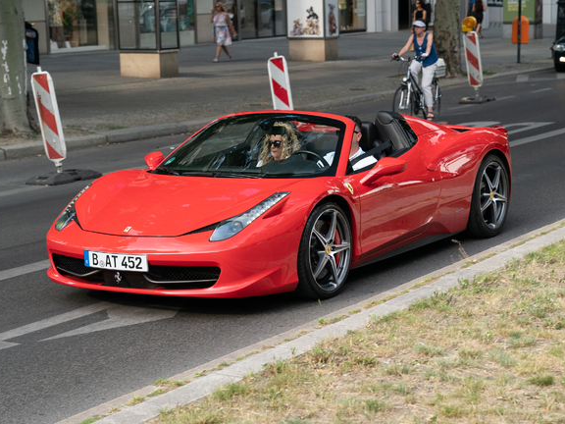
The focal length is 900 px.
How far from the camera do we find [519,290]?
5.23 metres

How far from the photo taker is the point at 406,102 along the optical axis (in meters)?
15.5

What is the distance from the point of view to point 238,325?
530 centimetres

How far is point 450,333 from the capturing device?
176 inches

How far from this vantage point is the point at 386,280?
6.30 meters

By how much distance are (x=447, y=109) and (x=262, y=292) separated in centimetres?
1344

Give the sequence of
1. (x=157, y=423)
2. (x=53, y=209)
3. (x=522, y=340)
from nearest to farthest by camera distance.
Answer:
(x=157, y=423), (x=522, y=340), (x=53, y=209)

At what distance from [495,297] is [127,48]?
19573mm

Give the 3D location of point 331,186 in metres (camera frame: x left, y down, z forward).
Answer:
(-0.31, -0.16, 5.73)

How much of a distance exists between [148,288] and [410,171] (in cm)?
217

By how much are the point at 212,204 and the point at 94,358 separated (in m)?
1.24

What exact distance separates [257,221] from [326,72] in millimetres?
20261

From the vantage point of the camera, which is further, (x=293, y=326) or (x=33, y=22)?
(x=33, y=22)

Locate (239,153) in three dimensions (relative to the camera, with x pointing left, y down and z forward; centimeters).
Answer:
(30, -41, 635)

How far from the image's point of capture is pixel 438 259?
682 cm

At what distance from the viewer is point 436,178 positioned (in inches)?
263

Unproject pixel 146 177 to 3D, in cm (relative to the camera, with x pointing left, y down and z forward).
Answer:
(95, -24, 630)

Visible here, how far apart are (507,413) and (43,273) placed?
415 cm

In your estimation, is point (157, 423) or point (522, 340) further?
point (522, 340)

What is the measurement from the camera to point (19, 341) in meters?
5.08

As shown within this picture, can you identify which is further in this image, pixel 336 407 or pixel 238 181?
pixel 238 181

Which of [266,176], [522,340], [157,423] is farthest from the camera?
[266,176]

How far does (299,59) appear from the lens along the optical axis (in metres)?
29.4
